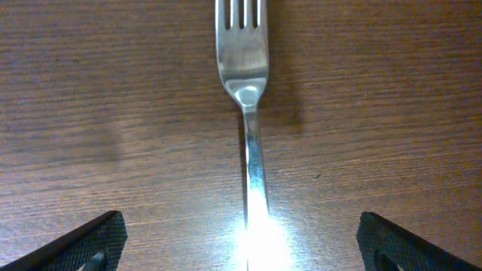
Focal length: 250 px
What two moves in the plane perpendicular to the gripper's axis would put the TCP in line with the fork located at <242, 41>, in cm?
right 0.1, up 6.3
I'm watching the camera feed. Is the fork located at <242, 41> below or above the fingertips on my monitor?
above
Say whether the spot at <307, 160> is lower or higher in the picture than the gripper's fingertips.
higher
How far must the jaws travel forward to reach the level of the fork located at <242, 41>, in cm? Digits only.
5.3
